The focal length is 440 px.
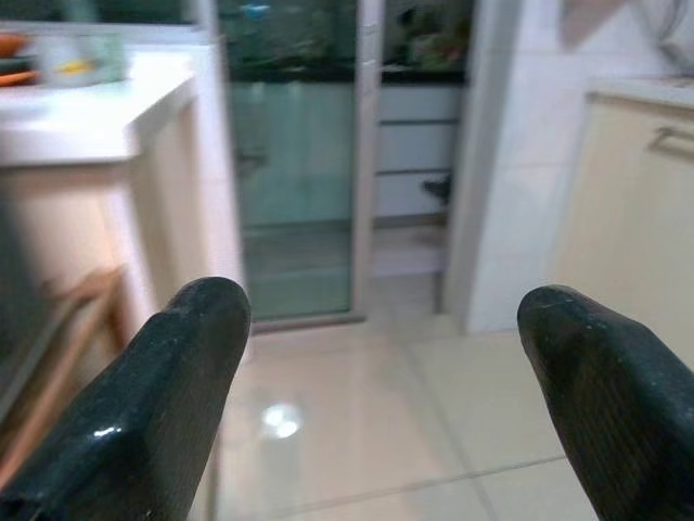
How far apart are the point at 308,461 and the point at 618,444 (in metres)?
0.972

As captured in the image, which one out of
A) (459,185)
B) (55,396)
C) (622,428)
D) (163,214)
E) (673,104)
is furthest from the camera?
(459,185)

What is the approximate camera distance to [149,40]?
0.865 metres

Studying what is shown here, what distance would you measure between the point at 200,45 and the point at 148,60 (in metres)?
0.104

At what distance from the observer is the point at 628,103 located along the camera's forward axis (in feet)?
3.216

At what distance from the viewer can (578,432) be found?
7.7 centimetres

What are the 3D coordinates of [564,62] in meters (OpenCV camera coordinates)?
(0.499, -0.458, 1.024)

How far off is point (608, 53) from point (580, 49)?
7.5cm

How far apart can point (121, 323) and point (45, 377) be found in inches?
6.21

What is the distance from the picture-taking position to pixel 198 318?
7.8 centimetres

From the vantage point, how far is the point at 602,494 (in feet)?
0.232

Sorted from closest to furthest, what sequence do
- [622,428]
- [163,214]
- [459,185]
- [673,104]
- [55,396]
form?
1. [622,428]
2. [55,396]
3. [163,214]
4. [673,104]
5. [459,185]

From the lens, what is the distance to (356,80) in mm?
1092

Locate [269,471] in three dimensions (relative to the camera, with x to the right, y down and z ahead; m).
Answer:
(-0.165, 0.440, 0.927)

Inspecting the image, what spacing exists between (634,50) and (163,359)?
130.6 cm

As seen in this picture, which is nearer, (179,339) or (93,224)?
(179,339)

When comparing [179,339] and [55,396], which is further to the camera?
[55,396]

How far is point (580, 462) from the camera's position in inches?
3.03

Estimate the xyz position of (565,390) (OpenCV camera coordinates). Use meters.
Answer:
(0.040, 0.024, 0.081)

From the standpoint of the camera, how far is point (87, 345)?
411 mm

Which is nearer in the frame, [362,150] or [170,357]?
[170,357]

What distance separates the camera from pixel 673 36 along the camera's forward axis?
1043 mm

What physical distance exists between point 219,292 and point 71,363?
1.196 ft
